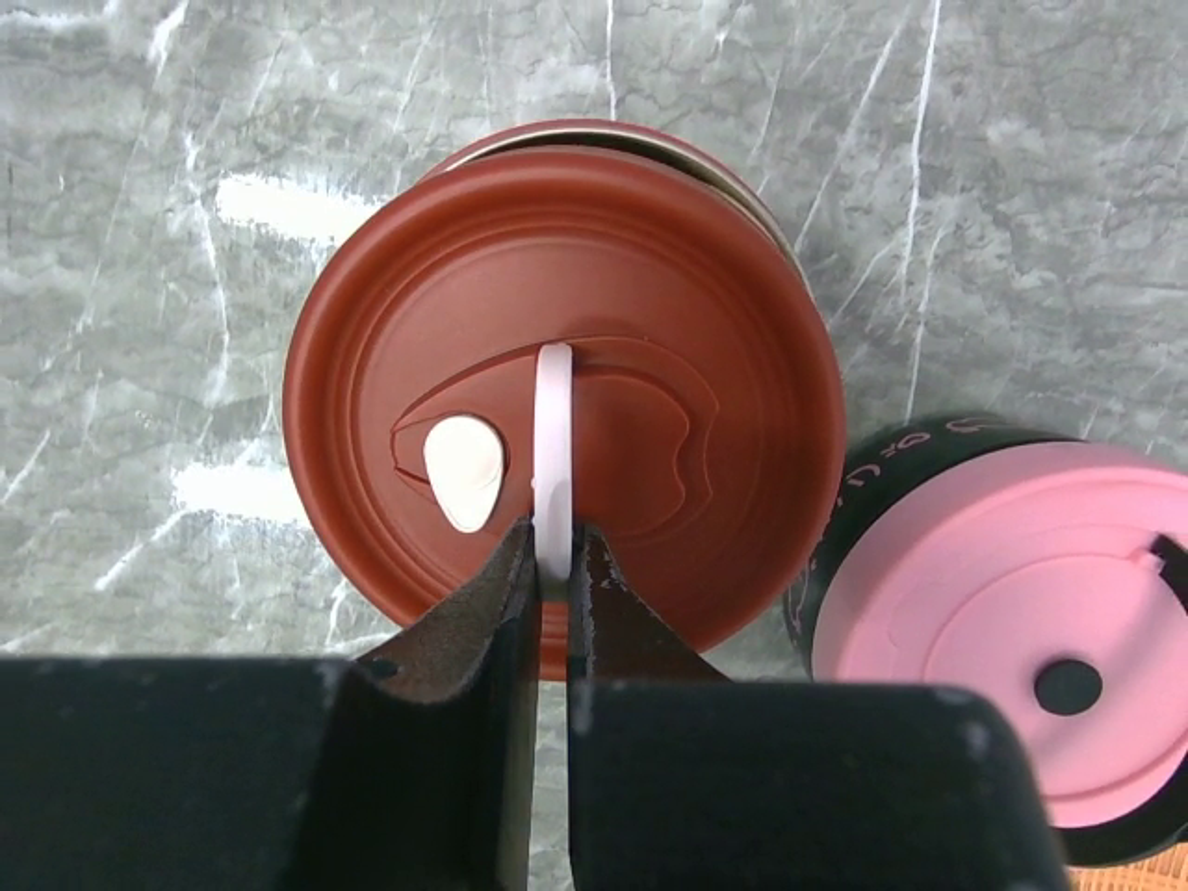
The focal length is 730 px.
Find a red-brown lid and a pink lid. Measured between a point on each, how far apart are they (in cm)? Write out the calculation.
Red-brown lid: pixel (591, 249), depth ≈ 13.3 cm
Pink lid: pixel (1008, 583), depth ≈ 18.1 cm
Offset in the image plane ≈ 12.6 cm
Depth offset = 18.1 − 13.3 = 4.8 cm
Distance = √(offset in the image plane² + depth offset²) = √(12.6² + 4.8²) = 13.5 cm
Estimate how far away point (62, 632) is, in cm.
26.0
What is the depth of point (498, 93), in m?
0.221
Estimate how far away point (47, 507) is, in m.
0.249
